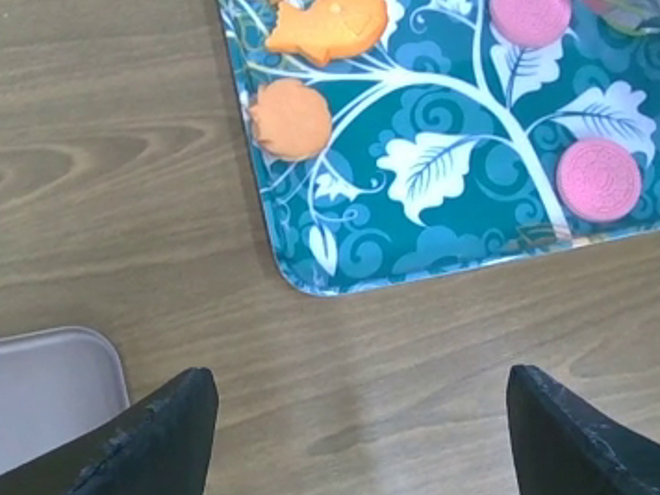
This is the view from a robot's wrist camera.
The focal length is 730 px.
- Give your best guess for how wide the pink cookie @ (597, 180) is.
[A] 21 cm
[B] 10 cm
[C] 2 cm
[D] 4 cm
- D
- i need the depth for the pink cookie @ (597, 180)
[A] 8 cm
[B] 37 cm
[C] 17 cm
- B
